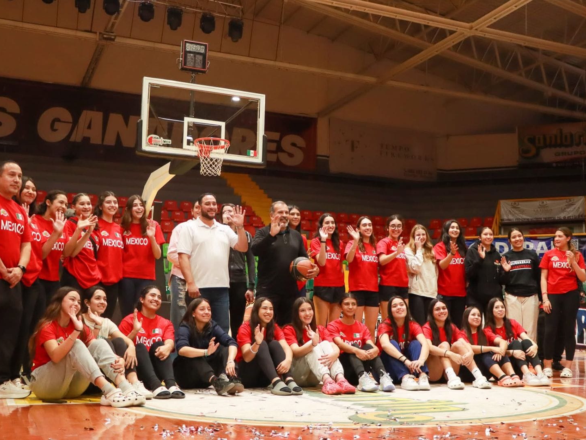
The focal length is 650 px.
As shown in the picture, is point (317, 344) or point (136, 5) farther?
point (136, 5)

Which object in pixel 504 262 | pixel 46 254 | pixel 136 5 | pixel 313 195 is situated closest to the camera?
pixel 46 254

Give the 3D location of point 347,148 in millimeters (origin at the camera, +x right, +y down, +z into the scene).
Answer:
(1608, -2085, 18967)

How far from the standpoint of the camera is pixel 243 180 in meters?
18.3

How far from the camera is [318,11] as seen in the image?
46.4ft

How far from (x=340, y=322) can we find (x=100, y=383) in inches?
91.6

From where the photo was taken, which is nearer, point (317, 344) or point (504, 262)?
point (317, 344)

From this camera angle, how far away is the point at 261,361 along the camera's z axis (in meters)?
5.47

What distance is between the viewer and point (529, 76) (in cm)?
1876

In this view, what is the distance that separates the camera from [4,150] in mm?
15915

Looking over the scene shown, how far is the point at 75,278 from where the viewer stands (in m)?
5.57

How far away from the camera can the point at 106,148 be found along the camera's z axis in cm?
1635

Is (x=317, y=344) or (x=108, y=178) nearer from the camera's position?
(x=317, y=344)

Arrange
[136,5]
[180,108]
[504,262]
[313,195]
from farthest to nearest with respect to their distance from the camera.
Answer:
1. [313,195]
2. [136,5]
3. [180,108]
4. [504,262]

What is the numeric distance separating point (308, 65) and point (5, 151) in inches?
326

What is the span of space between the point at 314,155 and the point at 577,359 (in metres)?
10.6

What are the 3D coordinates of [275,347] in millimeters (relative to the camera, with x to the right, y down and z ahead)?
(-148, 1096, 5564)

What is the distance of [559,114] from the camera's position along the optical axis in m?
18.7

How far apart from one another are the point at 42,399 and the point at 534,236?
11895mm

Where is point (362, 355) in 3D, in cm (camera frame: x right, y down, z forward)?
(63, 121, 579)

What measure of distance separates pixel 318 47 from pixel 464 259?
12.5 m

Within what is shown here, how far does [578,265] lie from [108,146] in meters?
12.2

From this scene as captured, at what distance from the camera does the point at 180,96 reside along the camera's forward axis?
8.99 m
